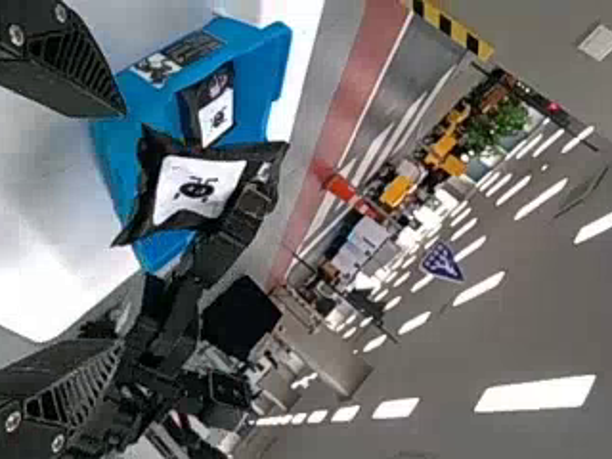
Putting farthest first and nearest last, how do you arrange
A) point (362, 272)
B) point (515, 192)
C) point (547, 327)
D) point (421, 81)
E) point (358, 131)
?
1. point (362, 272)
2. point (515, 192)
3. point (421, 81)
4. point (358, 131)
5. point (547, 327)

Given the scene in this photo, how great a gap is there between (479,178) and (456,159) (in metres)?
0.69

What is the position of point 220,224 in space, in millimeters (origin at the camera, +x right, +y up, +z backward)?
(-63, 4, -303)

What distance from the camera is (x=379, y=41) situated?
3.19 m

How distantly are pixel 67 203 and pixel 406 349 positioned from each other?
6522 millimetres

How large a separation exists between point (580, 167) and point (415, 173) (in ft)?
10.03

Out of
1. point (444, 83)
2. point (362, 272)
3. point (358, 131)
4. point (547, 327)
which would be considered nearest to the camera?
point (547, 327)

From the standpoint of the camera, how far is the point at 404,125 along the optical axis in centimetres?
650.2

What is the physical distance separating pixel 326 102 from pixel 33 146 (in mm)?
3043

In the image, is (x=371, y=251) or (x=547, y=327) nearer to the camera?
(x=547, y=327)

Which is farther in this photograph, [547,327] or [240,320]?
[240,320]

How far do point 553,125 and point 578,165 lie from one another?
252.4 centimetres

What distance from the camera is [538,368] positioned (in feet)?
11.36

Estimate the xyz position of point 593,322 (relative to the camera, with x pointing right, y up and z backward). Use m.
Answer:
(2.213, -0.718, -3.366)

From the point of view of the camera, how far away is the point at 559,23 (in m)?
2.01

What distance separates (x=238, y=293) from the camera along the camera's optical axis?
4853 mm

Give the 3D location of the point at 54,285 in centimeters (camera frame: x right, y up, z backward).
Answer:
(-33.9, -7.6, -53.0)

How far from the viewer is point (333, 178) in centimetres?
519.2

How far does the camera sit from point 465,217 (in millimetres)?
9575

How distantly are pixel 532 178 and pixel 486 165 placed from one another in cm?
131.4

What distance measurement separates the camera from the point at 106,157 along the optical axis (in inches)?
13.46

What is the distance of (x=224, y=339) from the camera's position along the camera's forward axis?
15.784 feet

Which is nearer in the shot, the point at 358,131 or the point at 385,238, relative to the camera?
the point at 358,131
